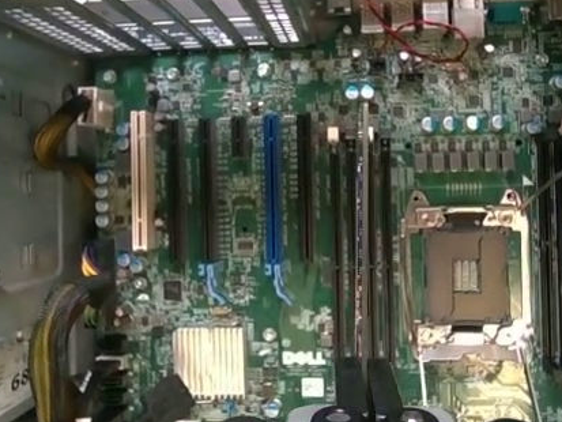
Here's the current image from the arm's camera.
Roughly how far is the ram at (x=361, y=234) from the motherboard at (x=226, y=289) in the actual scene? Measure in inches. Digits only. 3.6
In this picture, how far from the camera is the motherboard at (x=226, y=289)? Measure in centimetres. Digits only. 33.7
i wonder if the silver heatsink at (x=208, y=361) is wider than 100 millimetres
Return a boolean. false
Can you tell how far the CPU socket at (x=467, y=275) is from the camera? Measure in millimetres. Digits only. 324
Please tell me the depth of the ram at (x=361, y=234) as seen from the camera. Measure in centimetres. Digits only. 32.8
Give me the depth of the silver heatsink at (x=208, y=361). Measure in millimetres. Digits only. 328
